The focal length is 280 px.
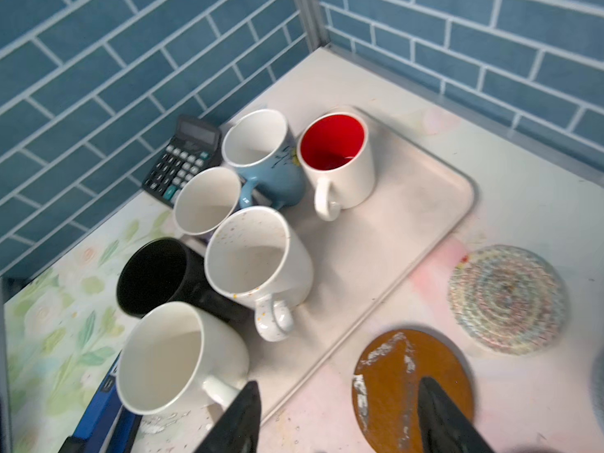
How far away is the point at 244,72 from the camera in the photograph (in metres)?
0.57

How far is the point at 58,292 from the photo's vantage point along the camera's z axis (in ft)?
1.60

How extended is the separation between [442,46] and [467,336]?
368 mm

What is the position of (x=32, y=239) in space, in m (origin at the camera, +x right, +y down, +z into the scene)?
(-0.461, 0.022, 0.544)

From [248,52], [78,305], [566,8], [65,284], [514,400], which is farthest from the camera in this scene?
[248,52]

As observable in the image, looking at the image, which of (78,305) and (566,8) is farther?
(78,305)

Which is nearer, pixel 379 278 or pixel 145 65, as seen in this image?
pixel 379 278

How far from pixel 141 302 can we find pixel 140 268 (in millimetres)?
35

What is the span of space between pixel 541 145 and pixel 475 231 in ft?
0.53

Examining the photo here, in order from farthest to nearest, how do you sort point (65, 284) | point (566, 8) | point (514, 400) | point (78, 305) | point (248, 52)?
point (248, 52), point (65, 284), point (78, 305), point (566, 8), point (514, 400)

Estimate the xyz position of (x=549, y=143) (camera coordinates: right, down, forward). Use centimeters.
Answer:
(32.7, -10.3, 33.2)

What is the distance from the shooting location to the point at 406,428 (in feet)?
0.77

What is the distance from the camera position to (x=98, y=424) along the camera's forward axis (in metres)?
0.31

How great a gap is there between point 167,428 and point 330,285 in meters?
0.23

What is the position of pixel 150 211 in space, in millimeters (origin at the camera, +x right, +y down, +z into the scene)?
(-250, -22, 503)

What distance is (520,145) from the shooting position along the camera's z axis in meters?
0.34

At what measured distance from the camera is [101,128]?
50.3 cm

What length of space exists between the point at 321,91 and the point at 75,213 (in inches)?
19.27

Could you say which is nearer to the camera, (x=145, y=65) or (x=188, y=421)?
(x=188, y=421)

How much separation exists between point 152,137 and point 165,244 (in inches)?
12.20

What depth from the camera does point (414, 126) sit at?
0.40 metres

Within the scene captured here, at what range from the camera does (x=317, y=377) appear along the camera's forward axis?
0.29 m

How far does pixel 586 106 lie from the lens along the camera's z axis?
27.3cm
